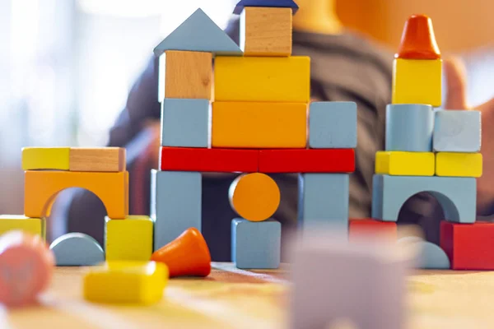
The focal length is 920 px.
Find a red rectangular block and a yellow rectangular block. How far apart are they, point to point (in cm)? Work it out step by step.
Red rectangular block: at (209, 159), depth ≈ 54.6 cm
Yellow rectangular block: at (263, 79), depth ≈ 55.4 cm
Difference across the image ≈ 5.8 cm
Depth difference = 55.4 − 54.6 = 0.8 cm
Straight-line distance = √(difference across the image² + depth difference²) = √(5.8² + 0.8²) = 5.9 cm
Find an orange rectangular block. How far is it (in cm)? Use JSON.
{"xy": [67, 179], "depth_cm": 54.4}
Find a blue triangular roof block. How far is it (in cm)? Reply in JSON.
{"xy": [199, 37], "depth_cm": 54.9}
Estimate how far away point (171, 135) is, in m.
0.546
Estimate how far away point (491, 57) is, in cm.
61.3
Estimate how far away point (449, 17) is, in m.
0.615
